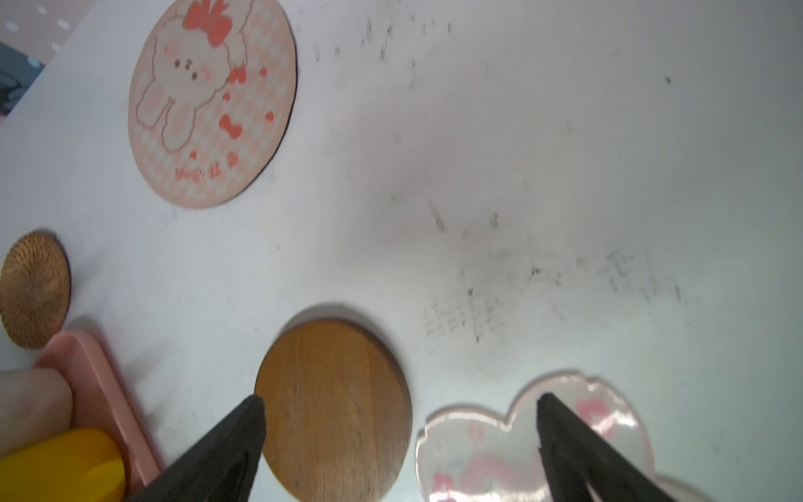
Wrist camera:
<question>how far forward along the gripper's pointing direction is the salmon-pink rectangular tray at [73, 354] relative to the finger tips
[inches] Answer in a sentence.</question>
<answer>Looking down the gripper's axis, the fingertips are behind the salmon-pink rectangular tray by 5.1 inches.</answer>
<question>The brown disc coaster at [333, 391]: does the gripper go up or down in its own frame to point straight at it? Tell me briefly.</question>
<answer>Move down.</answer>
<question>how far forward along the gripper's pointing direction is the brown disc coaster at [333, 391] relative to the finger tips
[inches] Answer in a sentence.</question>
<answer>Only counting the approach direction, the brown disc coaster at [333, 391] is forward of the fingertip plane by 2.3 inches.</answer>
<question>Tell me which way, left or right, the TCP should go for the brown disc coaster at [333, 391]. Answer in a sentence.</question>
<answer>Measured against the claw, the brown disc coaster at [333, 391] lies left.</answer>
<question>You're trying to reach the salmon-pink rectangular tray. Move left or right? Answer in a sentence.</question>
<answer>Relative to the end effector, the salmon-pink rectangular tray falls on the left.</answer>
